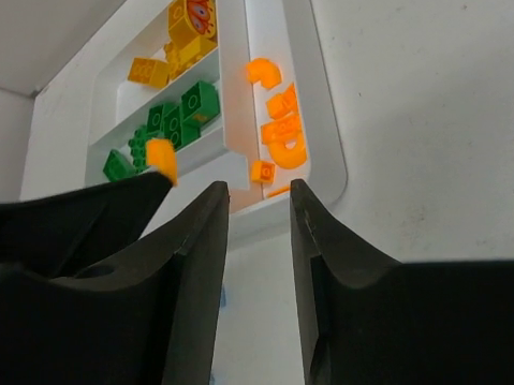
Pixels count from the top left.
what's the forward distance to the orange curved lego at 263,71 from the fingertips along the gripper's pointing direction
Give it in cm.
19
